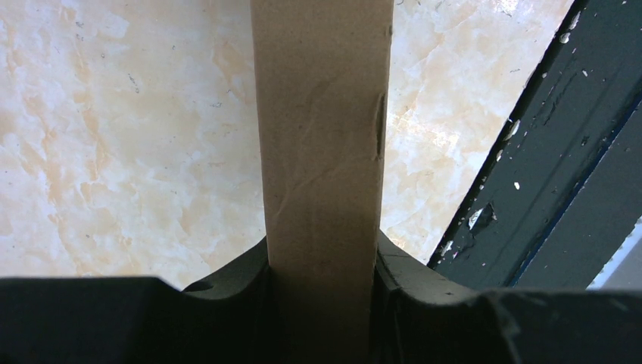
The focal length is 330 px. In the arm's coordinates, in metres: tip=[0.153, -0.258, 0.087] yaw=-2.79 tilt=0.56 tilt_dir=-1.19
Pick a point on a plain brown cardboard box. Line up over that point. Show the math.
Plain brown cardboard box: pixel (322, 39)
Spot straight below the gripper: (326, 224)
Error right in the image ≈ 0.000 m
Error up in the image ≈ 0.072 m
Image right, in the arm's axes = (cos(yaw), sin(yaw)) = (cos(-2.79), sin(-2.79)) = (-0.939, -0.344)
Image up, in the arm's axes = (-sin(yaw), cos(yaw)) = (0.344, -0.939)
Move = error right × image right + error up × image up = 0.000 × (-0.939, -0.344) + 0.072 × (0.344, -0.939) = (0.025, -0.068) m
New position = tip + move = (0.153, -0.258) + (0.025, -0.068) = (0.178, -0.326) m
Length of the move = √(0.025² + (-0.068)²) = 0.072 m
Lined up already (within 0.02 m)? 0.072 ≥ 0.02, so no
